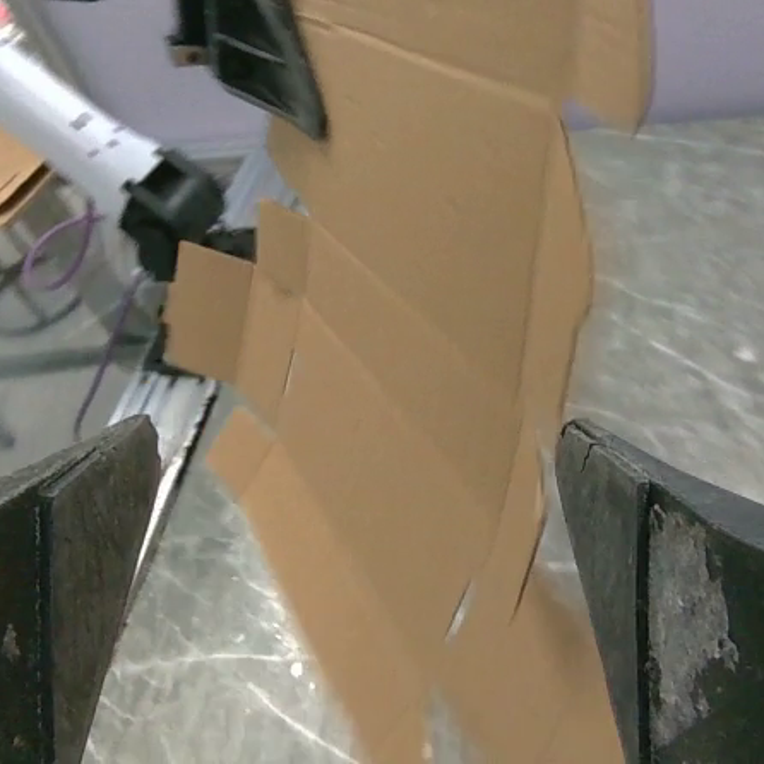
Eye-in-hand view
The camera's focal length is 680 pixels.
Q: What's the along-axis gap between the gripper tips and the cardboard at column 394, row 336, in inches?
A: 4.0 in.
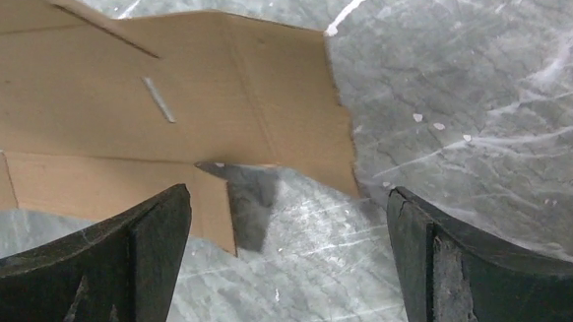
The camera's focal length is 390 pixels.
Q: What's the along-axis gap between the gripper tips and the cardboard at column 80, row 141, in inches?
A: 3.1 in.
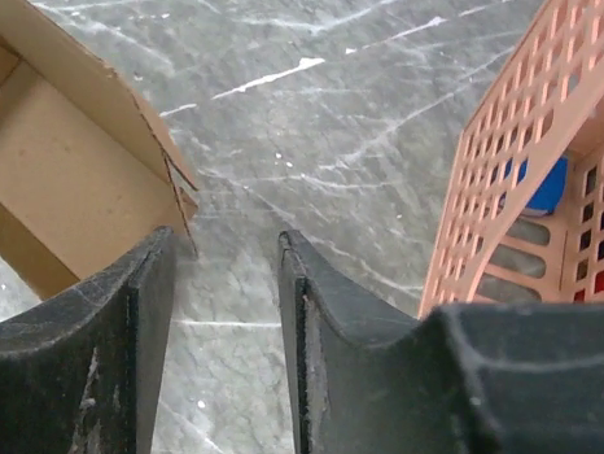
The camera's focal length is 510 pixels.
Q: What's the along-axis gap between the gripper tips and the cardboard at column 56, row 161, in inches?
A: 6.4 in.
